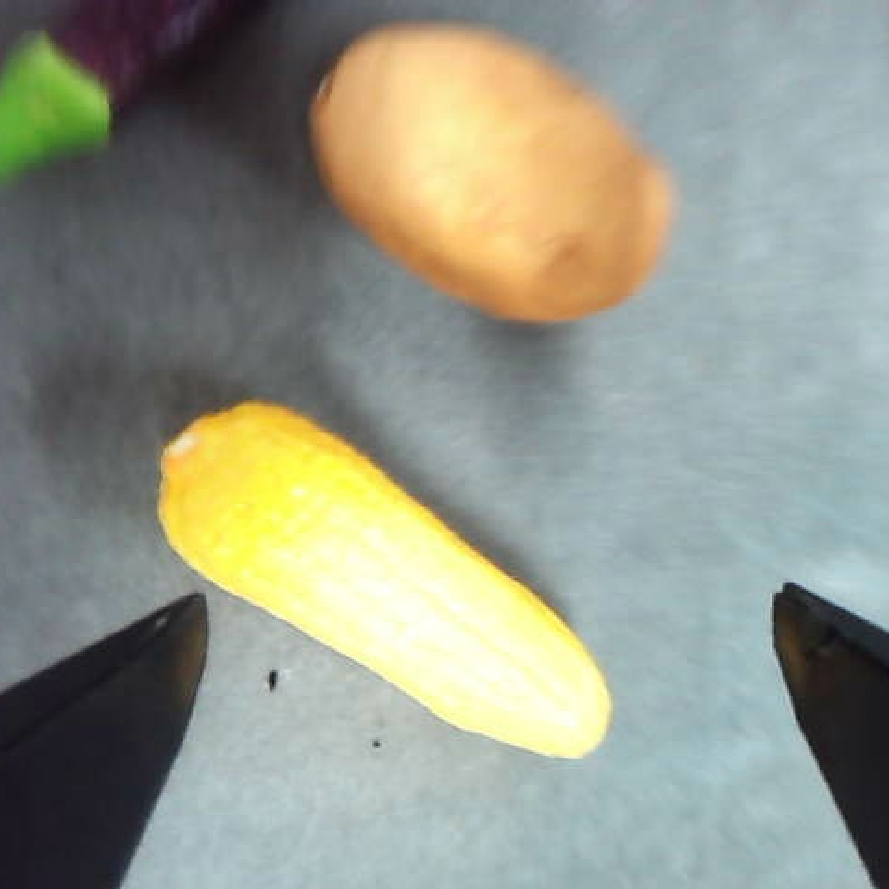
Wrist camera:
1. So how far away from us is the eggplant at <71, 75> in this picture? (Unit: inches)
Somewhere near 7.0 inches.
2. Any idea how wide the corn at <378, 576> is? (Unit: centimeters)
Probably around 3.8 centimeters.
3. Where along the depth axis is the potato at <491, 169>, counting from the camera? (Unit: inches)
About 7.3 inches.
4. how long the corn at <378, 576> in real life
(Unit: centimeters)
It's 13.1 centimeters long.
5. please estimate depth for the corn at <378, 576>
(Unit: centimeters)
That's 18.6 centimeters.
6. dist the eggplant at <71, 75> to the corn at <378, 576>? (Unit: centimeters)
Just about 12.5 centimeters.
